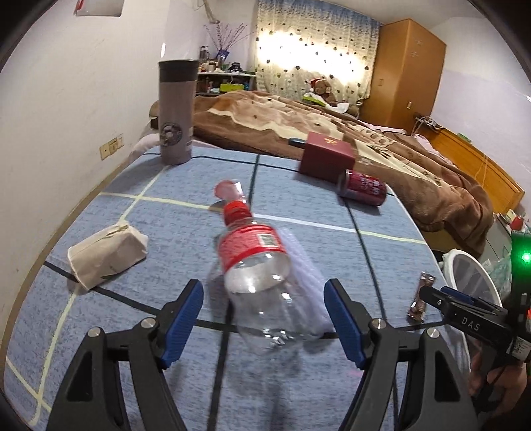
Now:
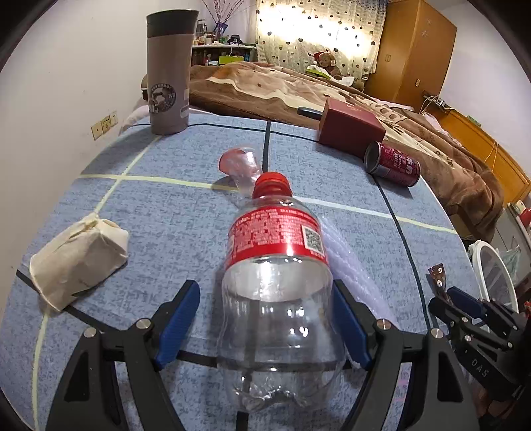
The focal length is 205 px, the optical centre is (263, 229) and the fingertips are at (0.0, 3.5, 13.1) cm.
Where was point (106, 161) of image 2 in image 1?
[124, 183]
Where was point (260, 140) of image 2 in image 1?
[249, 172]
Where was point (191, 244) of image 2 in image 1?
[193, 247]
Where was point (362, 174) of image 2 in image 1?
[334, 197]
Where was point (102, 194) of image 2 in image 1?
[123, 209]
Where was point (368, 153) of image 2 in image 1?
[341, 179]
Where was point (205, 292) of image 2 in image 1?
[202, 278]
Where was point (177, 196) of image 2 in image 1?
[183, 214]
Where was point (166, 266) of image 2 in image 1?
[174, 260]
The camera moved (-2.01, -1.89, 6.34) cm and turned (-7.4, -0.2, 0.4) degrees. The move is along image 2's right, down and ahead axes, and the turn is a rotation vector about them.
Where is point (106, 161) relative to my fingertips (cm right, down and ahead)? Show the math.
Match in image 1: (124, 183)
Lens distortion: too large to triangulate
Depth by eye ≈ 20.5 cm
Right of the camera ≈ -21.2 cm
Down from the camera ≈ -9.2 cm
Offset = (right, down, depth) − fingertips = (-21.2, -9.2, 20.5) − (0.0, 3.5, 13.1) = (-21.2, -12.7, 7.4) cm
Is that point where the fingertips would close? no
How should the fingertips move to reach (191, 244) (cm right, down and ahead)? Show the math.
Match in image 1: (193, 247)
Lens distortion: small
Without the rotation = (193, 247) rotated by (7.4, 0.2, -0.4) degrees = (194, 221)
Parallax in y = 221 − 244 = -23 px
Pixels from centre = 221 − 229 = -8 px
Depth = (focal length × move down − pixels from centre × move ahead) ÷ parallax = (205 × (-1.89) − (-8) × 6.34) ÷ (-23) = (-387.45 − (-50.72)) ÷ (-23) = -336.73 ÷ (-23) = 14.6 cm
Right of the camera ≈ -5.3 cm
Down from the camera ≈ 1.2 cm
Offset = (right, down, depth) − fingertips = (-5.3, 1.2, 14.6) − (0.0, 3.5, 13.1) = (-5.3, -2.3, 1.5) cm
Is that point where the fingertips would close? no
